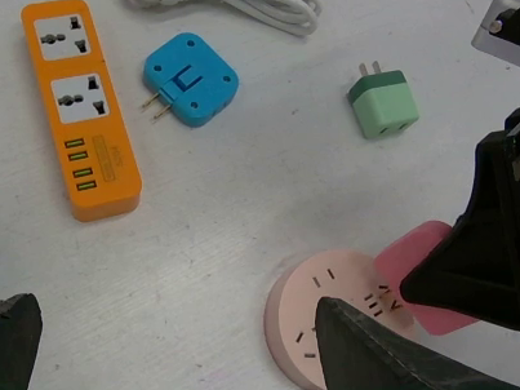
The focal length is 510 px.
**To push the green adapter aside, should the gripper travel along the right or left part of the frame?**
Right.

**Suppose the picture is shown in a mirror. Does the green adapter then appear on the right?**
No.

